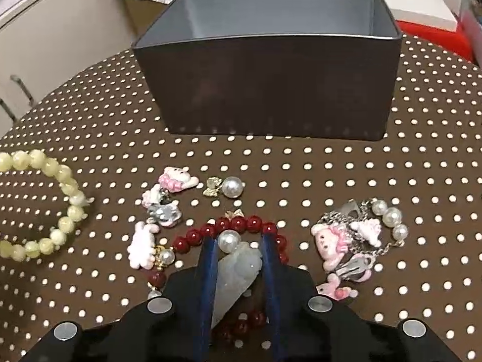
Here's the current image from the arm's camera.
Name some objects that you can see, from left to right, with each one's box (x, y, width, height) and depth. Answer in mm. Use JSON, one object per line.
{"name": "red bead bracelet", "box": [172, 215, 117, 49], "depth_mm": 149}
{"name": "silver charm bracelet", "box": [318, 199, 90, 82], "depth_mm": 131}

